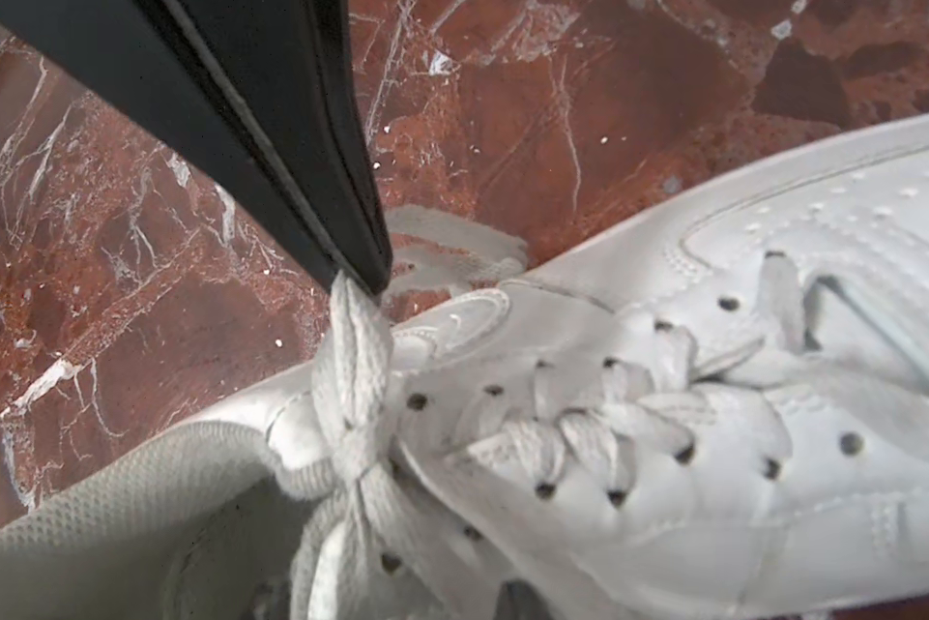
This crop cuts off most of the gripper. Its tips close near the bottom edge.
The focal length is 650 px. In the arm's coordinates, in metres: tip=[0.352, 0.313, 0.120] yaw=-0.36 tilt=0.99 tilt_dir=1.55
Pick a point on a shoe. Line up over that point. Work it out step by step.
Shoe: at (913, 355)
Where the gripper would land: (416, 605)
Gap right in the picture: about 0.082 m
Gap up in the picture: about 0.035 m
Picture right, in the arm's axes = (cos(yaw), sin(yaw)) = (cos(-0.36), sin(-0.36)) = (0.936, -0.352)
Picture up, in the arm's axes = (-sin(yaw), cos(yaw)) = (0.352, 0.936)
Move = gap right * picture right + gap up * picture up = 0.082 * (0.936, -0.352) + 0.035 * (0.352, 0.936) = (0.089, 0.004) m
New position = tip + move = (0.352, 0.313) + (0.089, 0.004) = (0.441, 0.317) m
Distance to move = sqrt(0.089^2 + 0.004^2) = 0.089 m
Already lined up (within 0.02 m)? 0.089 >= 0.02, so no
